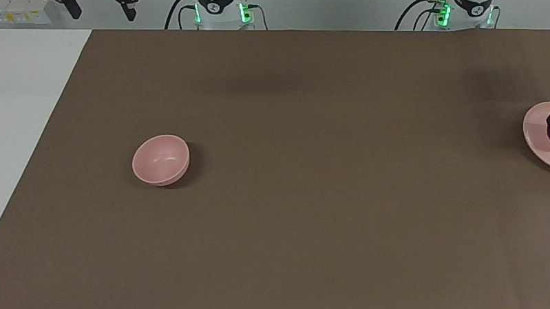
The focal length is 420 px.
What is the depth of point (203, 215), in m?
0.904
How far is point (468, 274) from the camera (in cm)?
84.1
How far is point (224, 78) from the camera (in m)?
1.136
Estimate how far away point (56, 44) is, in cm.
119.5
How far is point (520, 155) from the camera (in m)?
0.997
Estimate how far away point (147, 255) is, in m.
0.855
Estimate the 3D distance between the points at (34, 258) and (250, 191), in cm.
44.2
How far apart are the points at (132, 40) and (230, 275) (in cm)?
74.6
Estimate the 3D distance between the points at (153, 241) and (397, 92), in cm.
66.9
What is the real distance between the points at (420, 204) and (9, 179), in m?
0.921
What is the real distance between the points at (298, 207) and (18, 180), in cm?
63.2
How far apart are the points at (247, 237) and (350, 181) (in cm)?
25.4
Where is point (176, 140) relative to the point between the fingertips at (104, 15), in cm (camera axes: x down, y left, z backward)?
22.9, -2.3, -26.0
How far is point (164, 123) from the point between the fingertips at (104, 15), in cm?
38.8
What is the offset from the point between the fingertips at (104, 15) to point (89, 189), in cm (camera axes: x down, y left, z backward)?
33.7, 15.8, -23.0
